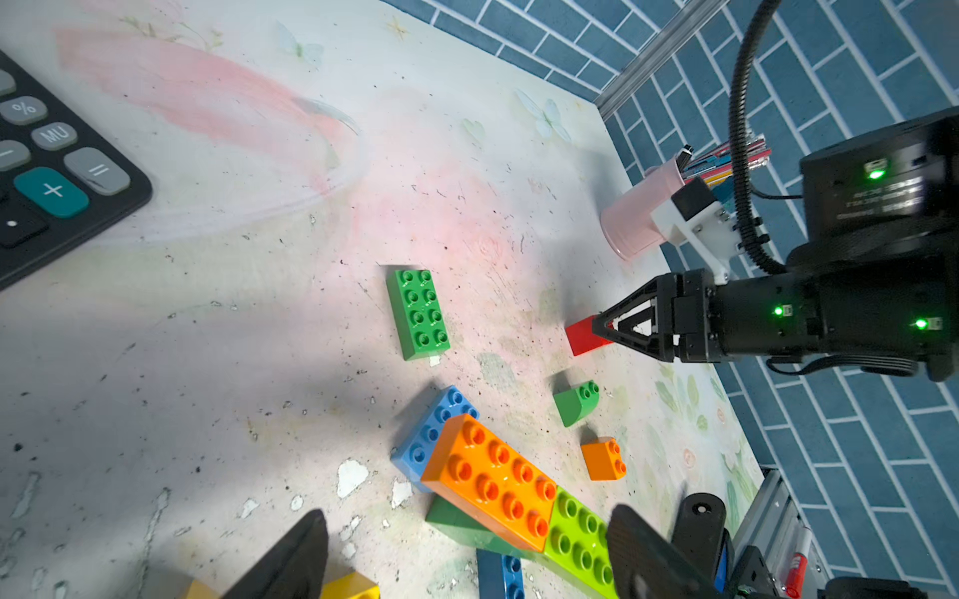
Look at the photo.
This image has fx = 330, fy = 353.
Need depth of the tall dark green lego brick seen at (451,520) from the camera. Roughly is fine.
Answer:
20 cm.
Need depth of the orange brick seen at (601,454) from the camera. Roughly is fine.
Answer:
31 cm.
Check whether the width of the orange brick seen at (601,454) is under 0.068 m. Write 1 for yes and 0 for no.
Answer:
1
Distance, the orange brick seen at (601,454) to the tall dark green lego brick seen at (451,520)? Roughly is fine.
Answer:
17 cm.
